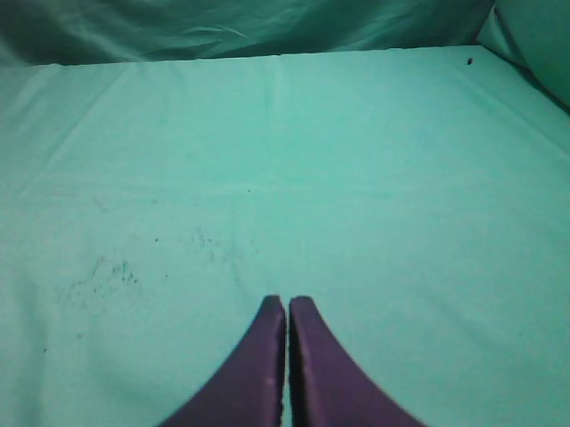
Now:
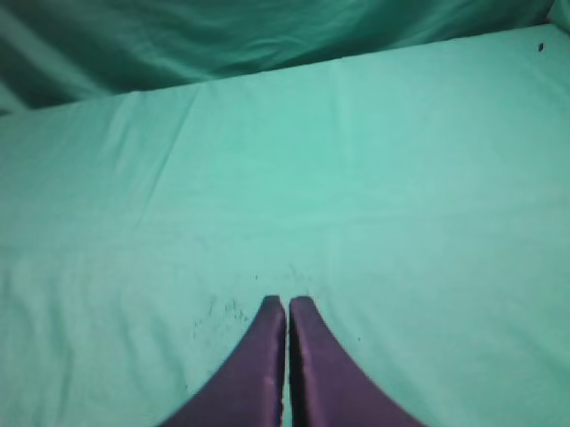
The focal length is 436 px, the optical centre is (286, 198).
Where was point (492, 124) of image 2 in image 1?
[420, 118]
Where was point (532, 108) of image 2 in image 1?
[458, 107]
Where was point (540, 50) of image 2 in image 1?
[468, 63]
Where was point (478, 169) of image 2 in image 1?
[405, 154]
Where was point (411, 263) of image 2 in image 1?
[329, 233]
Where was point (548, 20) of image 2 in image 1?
[477, 41]
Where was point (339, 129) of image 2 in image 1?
[270, 111]
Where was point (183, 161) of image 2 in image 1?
[94, 128]
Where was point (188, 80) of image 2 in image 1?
[117, 59]
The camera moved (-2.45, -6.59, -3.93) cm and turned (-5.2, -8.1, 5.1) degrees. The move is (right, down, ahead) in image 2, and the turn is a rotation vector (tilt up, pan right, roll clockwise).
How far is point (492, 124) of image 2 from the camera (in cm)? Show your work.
In image 1: (420, 118)
Lens distortion: small
Corrected for the turn = (420, 118) rotated by (5.2, 8.1, -5.1) degrees = (485, 55)
Shift in y = 55 - 124 = -69 px
Pixels from centre = 55 - 198 = -143 px
Depth = (focal length * move down - pixels from centre * move ahead) / shift = (436 * (-6.59) - (-143) * (-3.93)) / (-69) = (-2873.24 - 561.99) / (-69) = -3435.23 / (-69) = 49.8 cm
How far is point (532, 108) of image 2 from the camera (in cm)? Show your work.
In image 1: (458, 107)
Lens distortion: small
Corrected for the turn = (458, 107) rotated by (5.2, 8.1, -5.1) degrees = (528, 37)
Shift in y = 37 - 108 = -71 px
Pixels from centre = 37 - 198 = -161 px
Depth = (focal length * move down - pixels from centre * move ahead) / shift = (436 * (-6.59) - (-161) * (-3.93)) / (-71) = (-2873.24 - 632.73) / (-71) = -3505.97 / (-71) = 49.4 cm
